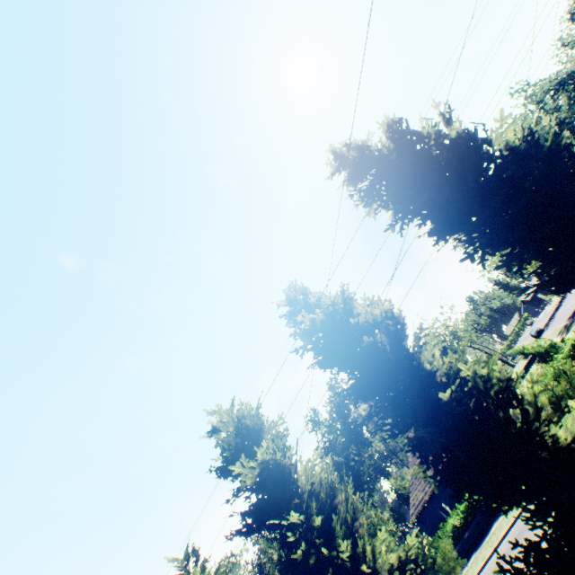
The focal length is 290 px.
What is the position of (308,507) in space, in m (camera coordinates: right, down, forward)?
(0.67, 6.99, 9.15)

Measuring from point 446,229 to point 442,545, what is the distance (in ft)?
27.8

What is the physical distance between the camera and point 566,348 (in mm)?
19219

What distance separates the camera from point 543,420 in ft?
21.8

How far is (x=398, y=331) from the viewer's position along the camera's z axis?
852 centimetres

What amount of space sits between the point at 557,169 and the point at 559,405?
5345mm

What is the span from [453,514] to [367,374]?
21933 mm

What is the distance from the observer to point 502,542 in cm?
1616

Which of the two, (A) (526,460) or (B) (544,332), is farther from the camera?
(B) (544,332)

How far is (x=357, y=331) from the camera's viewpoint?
8.41 meters

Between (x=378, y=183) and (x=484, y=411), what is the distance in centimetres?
700

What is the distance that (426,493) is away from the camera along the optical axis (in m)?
24.1

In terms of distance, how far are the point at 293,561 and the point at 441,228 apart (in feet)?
32.7

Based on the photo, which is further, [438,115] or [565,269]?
[438,115]

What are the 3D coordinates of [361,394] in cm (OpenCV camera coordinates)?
(194, 282, 754)

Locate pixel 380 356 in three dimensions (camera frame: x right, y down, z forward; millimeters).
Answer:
(2531, 1870, 7824)

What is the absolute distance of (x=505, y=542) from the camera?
15828 mm

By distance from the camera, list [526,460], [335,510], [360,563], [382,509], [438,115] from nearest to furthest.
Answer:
[526,460], [360,563], [438,115], [335,510], [382,509]

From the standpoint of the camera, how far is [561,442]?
5457mm

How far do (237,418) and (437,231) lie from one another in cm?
903

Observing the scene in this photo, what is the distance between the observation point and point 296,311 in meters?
10.1

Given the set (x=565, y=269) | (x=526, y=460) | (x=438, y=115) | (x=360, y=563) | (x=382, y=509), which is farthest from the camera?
(x=382, y=509)
